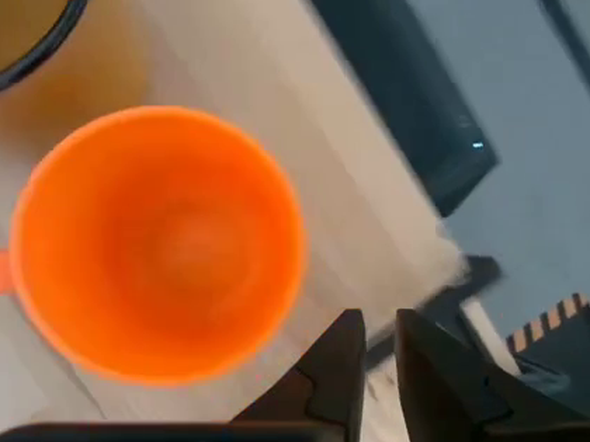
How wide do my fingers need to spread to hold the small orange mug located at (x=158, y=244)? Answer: Roughly 82 mm.
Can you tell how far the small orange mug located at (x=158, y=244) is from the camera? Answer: The camera is 171 mm from the small orange mug located at (x=158, y=244).
